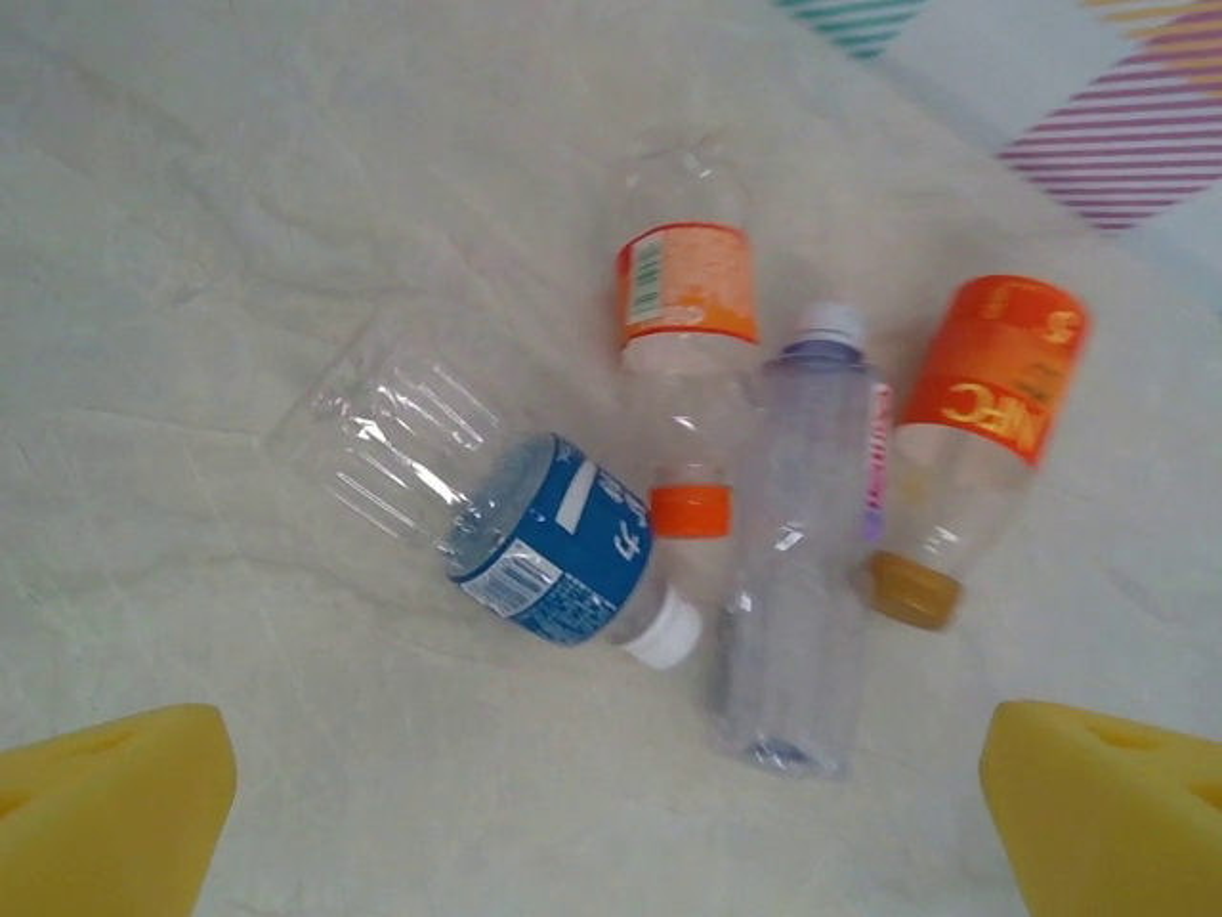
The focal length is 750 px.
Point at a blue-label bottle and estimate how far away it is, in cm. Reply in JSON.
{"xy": [554, 541], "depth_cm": 23.0}
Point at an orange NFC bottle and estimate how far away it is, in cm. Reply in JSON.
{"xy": [993, 383], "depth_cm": 30.0}
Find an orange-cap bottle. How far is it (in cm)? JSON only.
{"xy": [684, 316], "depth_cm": 26.5}
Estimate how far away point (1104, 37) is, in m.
0.34
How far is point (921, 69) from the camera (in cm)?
38.6
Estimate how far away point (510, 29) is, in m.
0.33
